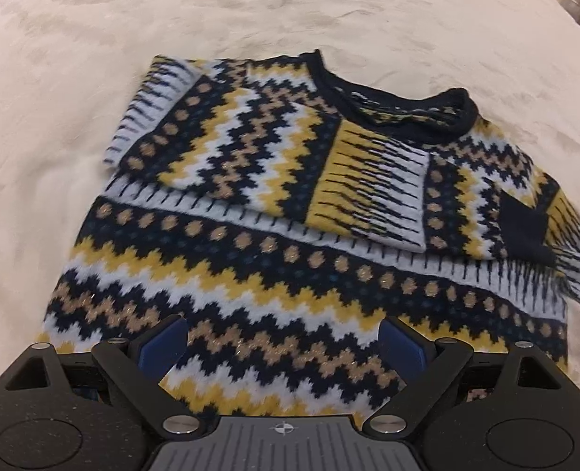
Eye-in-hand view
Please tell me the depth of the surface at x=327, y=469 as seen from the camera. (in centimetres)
4.9 centimetres.

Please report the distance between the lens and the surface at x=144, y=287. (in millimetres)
200 millimetres.

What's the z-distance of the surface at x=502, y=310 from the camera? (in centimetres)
21.5 centimetres.

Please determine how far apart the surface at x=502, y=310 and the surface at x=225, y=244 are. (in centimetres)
20.3 centimetres.

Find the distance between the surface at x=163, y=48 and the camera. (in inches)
12.6 inches.

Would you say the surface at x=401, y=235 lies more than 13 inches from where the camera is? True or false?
False.

